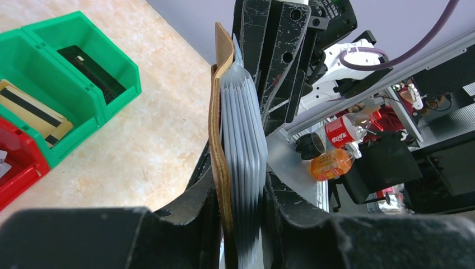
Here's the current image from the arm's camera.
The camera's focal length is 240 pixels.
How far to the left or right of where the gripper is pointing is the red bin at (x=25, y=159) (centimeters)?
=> Best guess: 30.4cm left.
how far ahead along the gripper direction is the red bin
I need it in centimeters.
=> Still 10.8cm.
